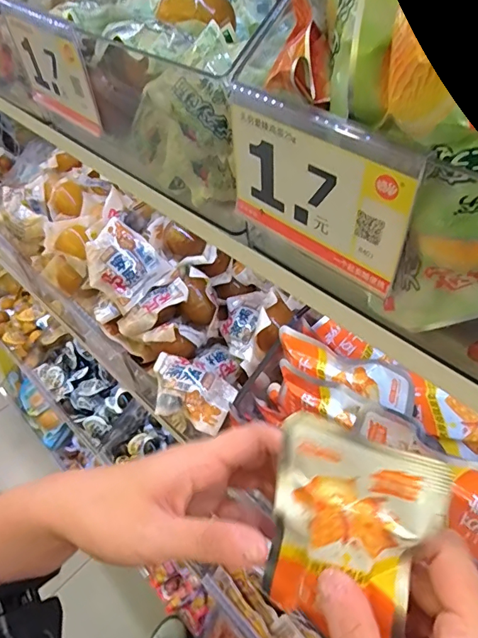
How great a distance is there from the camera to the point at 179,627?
1.055m

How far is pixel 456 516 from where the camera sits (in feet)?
0.845

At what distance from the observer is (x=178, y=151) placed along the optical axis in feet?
0.882

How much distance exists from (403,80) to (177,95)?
13.0cm

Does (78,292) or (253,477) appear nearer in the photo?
(253,477)

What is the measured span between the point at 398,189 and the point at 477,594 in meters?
0.151

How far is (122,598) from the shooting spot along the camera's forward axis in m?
1.121

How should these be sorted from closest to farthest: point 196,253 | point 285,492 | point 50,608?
point 285,492
point 50,608
point 196,253

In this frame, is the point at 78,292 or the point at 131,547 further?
the point at 78,292

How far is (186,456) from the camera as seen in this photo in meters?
0.233

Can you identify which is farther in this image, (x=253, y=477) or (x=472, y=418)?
(x=472, y=418)

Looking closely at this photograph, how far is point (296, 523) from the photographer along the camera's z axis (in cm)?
21.2

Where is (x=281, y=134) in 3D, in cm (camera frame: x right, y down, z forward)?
(1.7, -7.4, 18.7)

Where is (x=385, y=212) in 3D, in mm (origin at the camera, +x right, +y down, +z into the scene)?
(54, -39, 172)

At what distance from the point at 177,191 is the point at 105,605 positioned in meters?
1.156

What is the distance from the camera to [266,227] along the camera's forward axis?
232 millimetres

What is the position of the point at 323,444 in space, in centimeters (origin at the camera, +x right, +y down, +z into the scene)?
(3.6, 5.4, 19.9)

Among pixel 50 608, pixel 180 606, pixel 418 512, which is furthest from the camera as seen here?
pixel 180 606

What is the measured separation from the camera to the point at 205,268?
1.484 ft

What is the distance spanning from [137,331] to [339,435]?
0.266m

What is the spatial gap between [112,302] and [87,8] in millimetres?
229

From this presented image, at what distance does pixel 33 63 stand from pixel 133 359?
24.7 cm

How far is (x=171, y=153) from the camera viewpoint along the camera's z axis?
0.891 ft
